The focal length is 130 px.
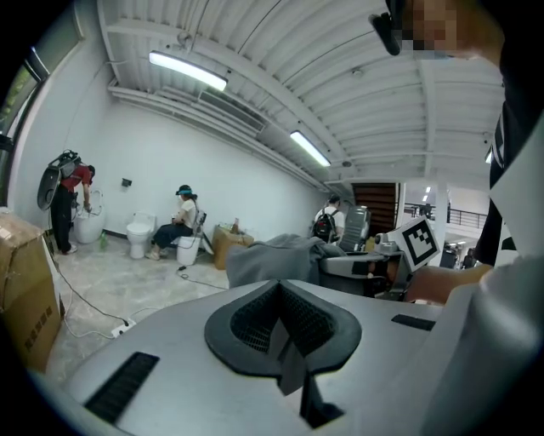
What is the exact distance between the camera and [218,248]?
2.178m

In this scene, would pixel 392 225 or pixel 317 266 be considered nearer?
pixel 317 266

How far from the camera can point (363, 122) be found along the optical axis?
1.531 m

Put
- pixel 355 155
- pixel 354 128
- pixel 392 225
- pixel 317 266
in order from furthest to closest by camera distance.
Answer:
pixel 392 225, pixel 355 155, pixel 354 128, pixel 317 266

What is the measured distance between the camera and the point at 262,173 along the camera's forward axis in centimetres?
312.3

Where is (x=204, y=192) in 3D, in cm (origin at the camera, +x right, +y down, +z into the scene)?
(-147.5, -52.4, 238.4)

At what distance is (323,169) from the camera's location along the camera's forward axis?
135.62 inches

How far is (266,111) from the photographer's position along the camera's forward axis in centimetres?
191.7

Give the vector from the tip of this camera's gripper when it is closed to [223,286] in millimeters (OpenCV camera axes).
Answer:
(-745, 886, 1481)

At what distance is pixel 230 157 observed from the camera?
260.3 centimetres

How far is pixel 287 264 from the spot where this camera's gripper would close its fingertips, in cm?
7.9

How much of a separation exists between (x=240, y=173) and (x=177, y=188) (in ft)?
4.533

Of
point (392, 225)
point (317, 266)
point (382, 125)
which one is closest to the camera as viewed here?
point (317, 266)

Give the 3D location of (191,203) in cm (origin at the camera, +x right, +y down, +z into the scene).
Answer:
(-129.8, -23.7, 174.1)

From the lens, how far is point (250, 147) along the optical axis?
272.6 centimetres

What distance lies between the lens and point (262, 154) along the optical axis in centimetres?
292.2

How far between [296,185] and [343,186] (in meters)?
1.512

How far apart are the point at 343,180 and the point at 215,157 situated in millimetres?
3286

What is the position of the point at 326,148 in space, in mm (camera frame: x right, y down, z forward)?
(1092, -1547, 2537)

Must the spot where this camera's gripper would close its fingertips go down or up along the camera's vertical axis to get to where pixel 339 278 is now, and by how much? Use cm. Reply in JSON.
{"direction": "down", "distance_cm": 4.5}

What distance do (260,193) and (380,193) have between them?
3.399 metres

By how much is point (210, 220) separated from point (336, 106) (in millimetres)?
3039

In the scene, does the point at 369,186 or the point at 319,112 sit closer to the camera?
the point at 319,112

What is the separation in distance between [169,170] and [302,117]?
2498 millimetres

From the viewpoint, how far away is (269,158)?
10.029 feet

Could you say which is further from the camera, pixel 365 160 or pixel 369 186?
pixel 369 186

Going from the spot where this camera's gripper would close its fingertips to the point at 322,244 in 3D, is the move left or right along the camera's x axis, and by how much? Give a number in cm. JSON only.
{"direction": "right", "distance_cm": 7.5}
